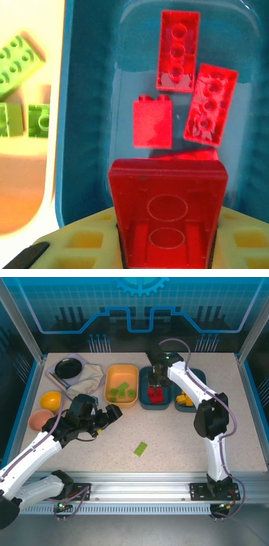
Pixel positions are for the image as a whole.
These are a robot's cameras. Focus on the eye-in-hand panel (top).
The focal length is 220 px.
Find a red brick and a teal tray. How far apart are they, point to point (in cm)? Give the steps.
Red brick: at (168, 213), depth ≈ 6.7 cm
Teal tray: at (85, 112), depth ≈ 17.3 cm
Gap in the image plane ≈ 7.7 cm
Depth gap = 17.3 − 6.7 = 10.6 cm
Distance = √(gap in the image plane² + depth gap²) = √(7.7² + 10.6²) = 13.1 cm
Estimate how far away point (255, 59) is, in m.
0.200
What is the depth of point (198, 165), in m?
0.063
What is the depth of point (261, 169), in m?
0.186
